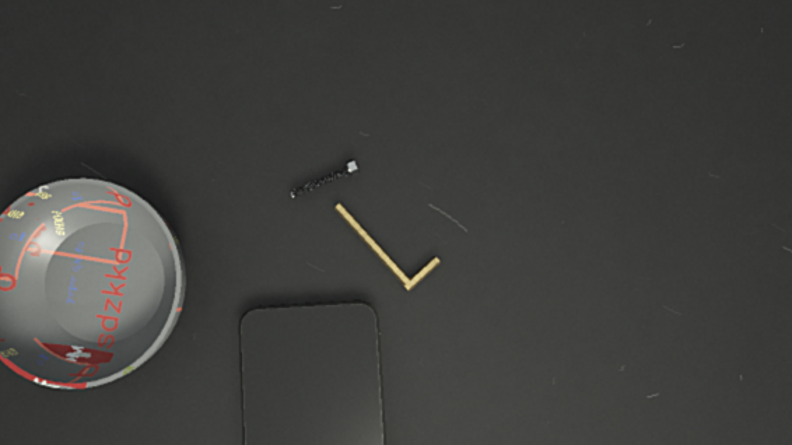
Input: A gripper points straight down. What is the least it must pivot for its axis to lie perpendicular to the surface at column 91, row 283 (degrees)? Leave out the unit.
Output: 0
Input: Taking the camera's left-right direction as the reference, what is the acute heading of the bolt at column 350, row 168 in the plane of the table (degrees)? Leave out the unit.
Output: 25
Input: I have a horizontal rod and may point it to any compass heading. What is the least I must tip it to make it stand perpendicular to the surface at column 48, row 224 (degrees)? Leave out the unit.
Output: 47
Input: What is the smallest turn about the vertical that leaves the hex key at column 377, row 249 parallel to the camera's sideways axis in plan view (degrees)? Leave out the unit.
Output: 47
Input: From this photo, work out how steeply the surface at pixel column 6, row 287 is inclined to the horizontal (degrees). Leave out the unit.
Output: 56
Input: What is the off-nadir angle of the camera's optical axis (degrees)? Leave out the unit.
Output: 8
